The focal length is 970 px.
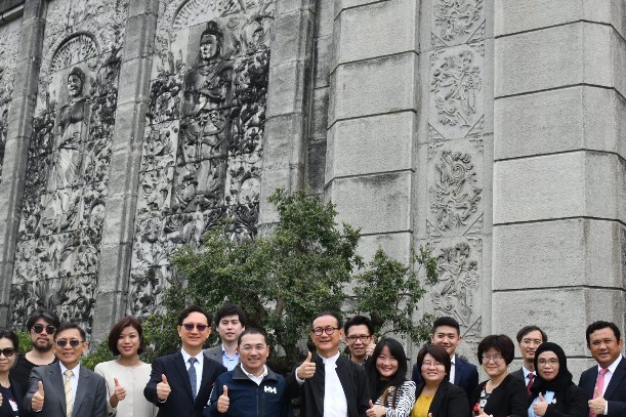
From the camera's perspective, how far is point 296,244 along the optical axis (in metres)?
10.9

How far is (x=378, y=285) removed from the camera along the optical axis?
10.7 metres

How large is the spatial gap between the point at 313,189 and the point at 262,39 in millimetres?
3114

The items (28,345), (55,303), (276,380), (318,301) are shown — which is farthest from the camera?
(55,303)

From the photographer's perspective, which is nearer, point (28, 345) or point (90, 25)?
point (28, 345)

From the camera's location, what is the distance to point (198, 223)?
51.9 feet

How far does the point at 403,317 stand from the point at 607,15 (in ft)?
14.1

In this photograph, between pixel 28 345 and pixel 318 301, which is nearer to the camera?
pixel 318 301

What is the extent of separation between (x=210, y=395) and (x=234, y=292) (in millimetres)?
4604

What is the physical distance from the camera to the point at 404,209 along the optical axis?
39.4ft

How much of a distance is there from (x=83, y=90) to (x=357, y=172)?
8.64 metres

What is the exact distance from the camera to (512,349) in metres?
6.28

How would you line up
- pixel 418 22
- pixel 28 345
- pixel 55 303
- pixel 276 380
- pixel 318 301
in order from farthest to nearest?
pixel 55 303
pixel 28 345
pixel 418 22
pixel 318 301
pixel 276 380

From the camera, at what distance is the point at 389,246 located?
39.2 ft

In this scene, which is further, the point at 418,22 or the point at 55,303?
the point at 55,303

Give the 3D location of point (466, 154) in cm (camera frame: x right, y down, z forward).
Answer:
(187, -65, 1202)

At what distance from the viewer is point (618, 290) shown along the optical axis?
35.6 feet

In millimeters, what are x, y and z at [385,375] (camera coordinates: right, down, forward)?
(487, 1120, 6469)

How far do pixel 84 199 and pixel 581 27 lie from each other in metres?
10.1

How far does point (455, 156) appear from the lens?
476 inches

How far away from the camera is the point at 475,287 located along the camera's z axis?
37.5ft

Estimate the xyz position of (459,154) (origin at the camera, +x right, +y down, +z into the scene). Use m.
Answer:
(1.79, -0.65, 12.07)

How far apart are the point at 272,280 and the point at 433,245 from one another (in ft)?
7.53
